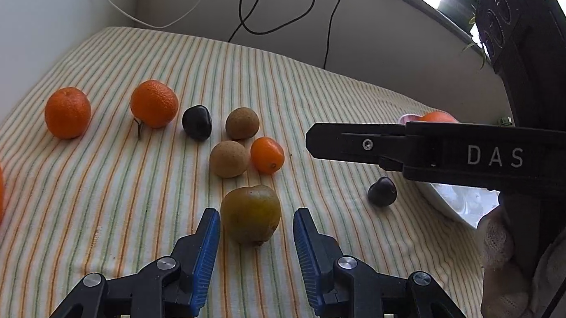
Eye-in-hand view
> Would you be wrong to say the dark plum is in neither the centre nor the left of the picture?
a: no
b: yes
b
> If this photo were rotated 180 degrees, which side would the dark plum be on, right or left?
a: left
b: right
b
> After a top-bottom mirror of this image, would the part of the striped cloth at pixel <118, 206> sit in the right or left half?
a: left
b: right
a
